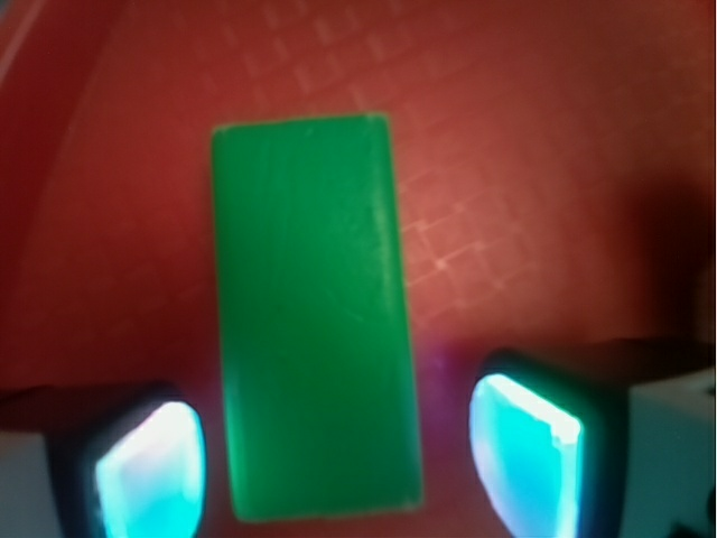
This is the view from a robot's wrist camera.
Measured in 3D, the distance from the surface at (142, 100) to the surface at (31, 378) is 6.2 cm.
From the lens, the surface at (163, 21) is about 7.4 cm away.
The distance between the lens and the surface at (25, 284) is 7.2 cm.
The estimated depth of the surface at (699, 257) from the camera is 7.4 cm.
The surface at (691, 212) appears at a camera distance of 7.4 cm.
